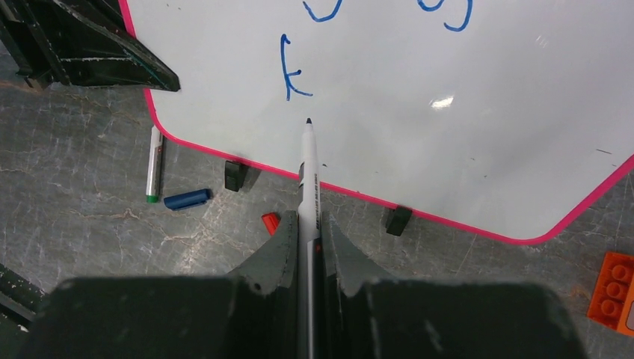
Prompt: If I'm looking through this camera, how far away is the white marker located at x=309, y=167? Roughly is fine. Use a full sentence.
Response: The estimated depth of the white marker located at x=309, y=167 from the camera is 0.16 m.

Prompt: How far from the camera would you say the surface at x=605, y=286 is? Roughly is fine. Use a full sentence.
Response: From the look of it, the surface at x=605, y=286 is 0.29 m from the camera.

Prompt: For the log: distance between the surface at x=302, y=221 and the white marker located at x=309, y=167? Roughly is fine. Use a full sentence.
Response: A straight line from the surface at x=302, y=221 to the white marker located at x=309, y=167 would be 0.04 m long.

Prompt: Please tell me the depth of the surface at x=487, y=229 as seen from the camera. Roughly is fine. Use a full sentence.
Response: The surface at x=487, y=229 appears at a camera distance of 0.26 m.

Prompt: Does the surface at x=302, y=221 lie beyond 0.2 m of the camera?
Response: no

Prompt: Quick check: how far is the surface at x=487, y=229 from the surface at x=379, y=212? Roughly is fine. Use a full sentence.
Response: The distance from the surface at x=487, y=229 to the surface at x=379, y=212 is 0.09 m.

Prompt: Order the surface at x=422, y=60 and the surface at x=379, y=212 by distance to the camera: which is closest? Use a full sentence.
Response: When the surface at x=422, y=60 and the surface at x=379, y=212 are compared by distance to the camera, the closer is the surface at x=422, y=60.

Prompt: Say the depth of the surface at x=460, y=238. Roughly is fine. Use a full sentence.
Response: From the lens, the surface at x=460, y=238 is about 0.30 m away.

